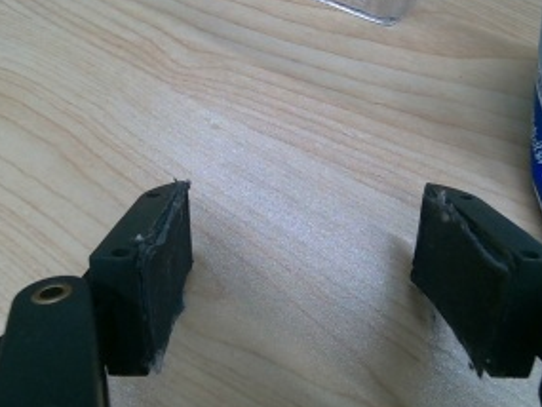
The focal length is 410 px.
Q1. whats closer to the camera the surface at (320, 236) or the surface at (4, 58)
Options: the surface at (4, 58) | the surface at (320, 236)
A1. the surface at (320, 236)

Q2. Tell me the distance from the viewpoint to the surface at (436, 210).
Options: 8 cm | 14 cm
A2. 8 cm

Q3. What's the depth of the surface at (350, 134) in this frame?
Options: 19 cm | 13 cm | 8 cm | 6 cm
A3. 13 cm

Q4. Does the camera see the surface at (375, 310) from a shorter distance than the surface at (145, 19)?
Options: Yes | No
A4. Yes

Q5. How far is the surface at (215, 67) away from the surface at (4, 58)?
Options: 16 cm | 7 cm
A5. 7 cm

